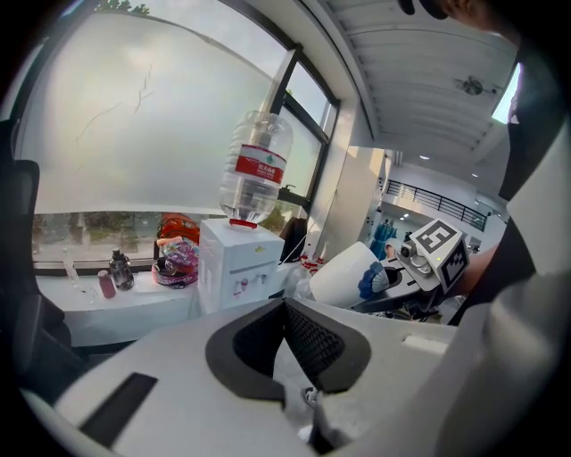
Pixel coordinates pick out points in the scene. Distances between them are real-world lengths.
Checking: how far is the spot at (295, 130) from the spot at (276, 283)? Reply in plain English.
Measured point to point, the spot at (295, 130) and the spot at (276, 283) are 1.531 m apart.
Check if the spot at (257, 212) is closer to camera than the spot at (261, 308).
No.
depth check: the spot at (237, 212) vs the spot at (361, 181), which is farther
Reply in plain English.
In this photo, of the spot at (237, 212) and the spot at (361, 181), the more distant one is the spot at (361, 181).
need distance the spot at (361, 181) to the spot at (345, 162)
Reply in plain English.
The 3D distance between the spot at (361, 181) and the spot at (345, 162) comes to 0.311 m.
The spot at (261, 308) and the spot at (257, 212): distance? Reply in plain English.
Going straight from the spot at (261, 308) to the spot at (257, 212) covers 0.456 m.
